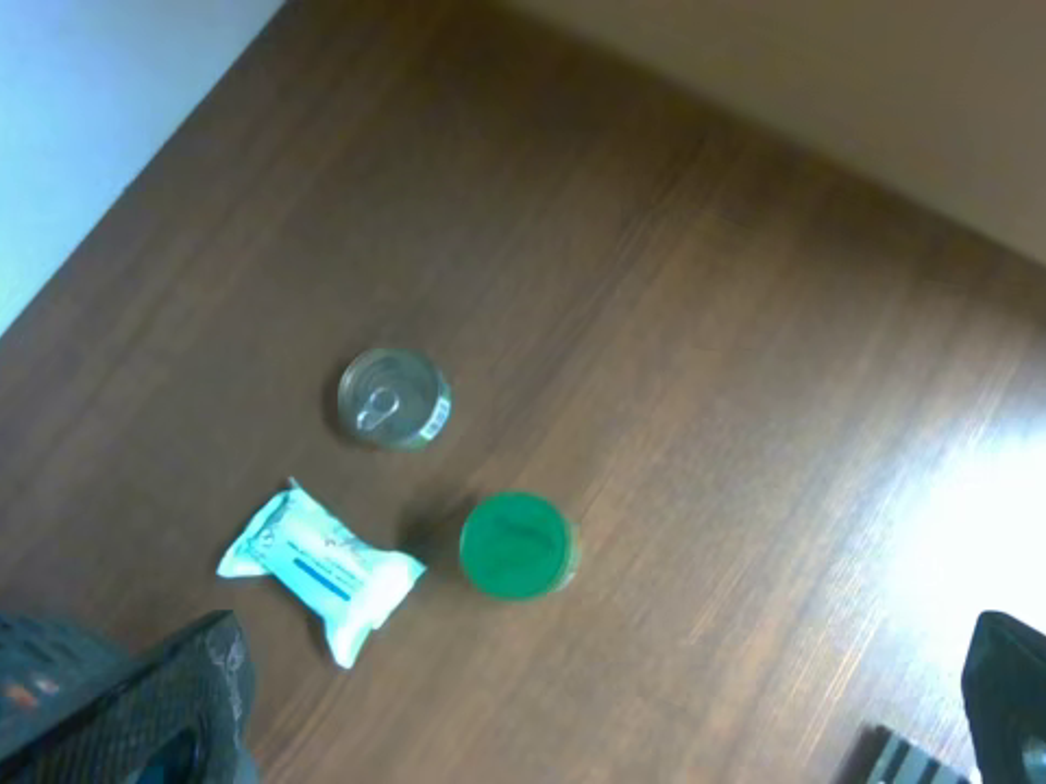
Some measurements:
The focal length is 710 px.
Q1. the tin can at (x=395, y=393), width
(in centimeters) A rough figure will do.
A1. 8cm

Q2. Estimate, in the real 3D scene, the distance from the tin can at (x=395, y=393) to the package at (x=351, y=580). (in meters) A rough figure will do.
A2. 0.13m

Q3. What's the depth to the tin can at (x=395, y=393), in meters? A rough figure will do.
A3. 0.51m

